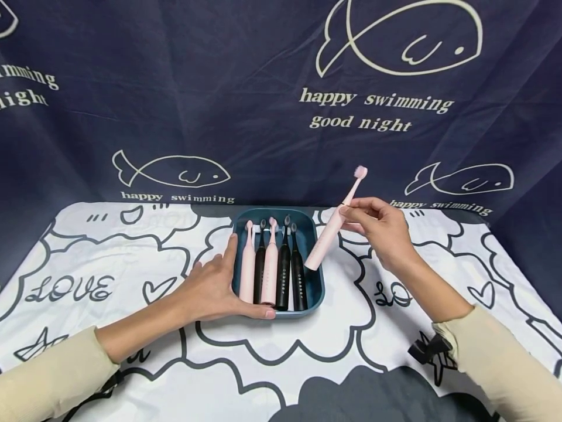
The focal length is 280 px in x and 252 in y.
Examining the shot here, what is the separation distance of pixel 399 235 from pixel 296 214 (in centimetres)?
23.4

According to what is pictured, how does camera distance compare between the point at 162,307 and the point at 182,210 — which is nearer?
the point at 162,307

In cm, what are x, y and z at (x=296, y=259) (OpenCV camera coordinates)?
(2.9, 10.6, 54.4)

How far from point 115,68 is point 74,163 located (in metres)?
0.272

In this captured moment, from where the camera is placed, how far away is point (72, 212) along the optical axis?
0.612 meters

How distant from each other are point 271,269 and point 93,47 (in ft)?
1.483

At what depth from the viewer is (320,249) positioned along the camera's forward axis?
471 mm

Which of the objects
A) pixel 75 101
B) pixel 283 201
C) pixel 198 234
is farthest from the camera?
pixel 283 201

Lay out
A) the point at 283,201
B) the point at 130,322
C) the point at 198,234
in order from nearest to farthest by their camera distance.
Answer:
the point at 130,322 → the point at 198,234 → the point at 283,201

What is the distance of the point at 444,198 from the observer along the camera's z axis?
2.249 feet

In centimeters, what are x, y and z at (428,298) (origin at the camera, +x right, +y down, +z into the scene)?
(19.9, 13.1, 37.7)

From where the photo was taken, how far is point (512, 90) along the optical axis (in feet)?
1.505

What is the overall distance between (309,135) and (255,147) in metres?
0.105

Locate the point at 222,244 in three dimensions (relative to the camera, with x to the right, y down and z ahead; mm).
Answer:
(-125, 78, 583)

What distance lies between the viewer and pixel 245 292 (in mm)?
461

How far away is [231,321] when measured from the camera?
0.474 m

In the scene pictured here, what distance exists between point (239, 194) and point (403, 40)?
1.400 feet

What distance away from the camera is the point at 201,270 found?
44.5 cm

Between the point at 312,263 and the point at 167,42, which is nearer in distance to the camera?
the point at 167,42

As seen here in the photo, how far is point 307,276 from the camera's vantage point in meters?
0.524

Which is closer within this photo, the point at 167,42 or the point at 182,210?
the point at 167,42

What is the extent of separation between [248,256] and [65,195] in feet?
1.453

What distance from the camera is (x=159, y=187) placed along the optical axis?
613mm
